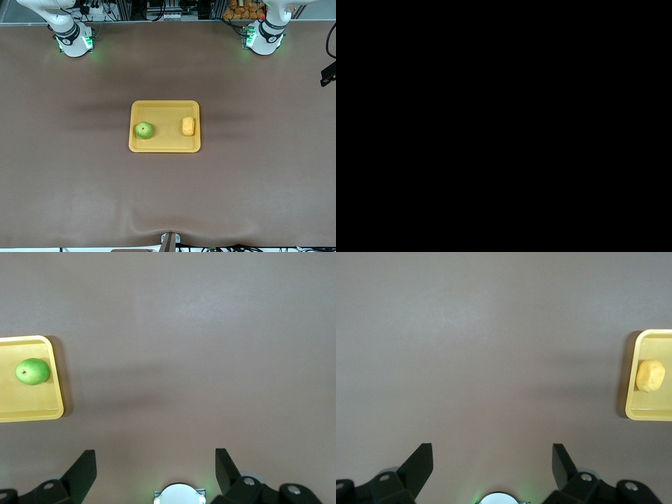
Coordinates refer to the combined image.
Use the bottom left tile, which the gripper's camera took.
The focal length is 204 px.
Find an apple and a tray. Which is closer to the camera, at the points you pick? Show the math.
Apple: at (32, 372), depth ≈ 57.7 cm
Tray: at (31, 409), depth ≈ 67.0 cm
Depths: 57.7 < 67.0
Answer: apple
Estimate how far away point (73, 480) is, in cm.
11.5
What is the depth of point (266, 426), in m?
0.672
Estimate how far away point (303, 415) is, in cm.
66.1
